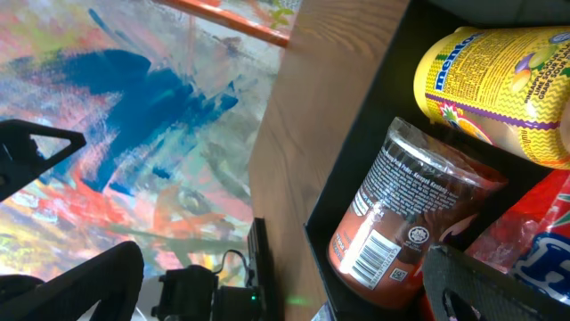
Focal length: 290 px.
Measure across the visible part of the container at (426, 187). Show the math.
True span ≈ 10.5 cm
Edge pixels: (367, 300), (451, 147)
Apparent span = √((451 - 367)² + (300 - 147)²) = 175 px
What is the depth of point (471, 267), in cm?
7.4
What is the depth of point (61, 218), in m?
1.023
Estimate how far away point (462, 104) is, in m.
0.141
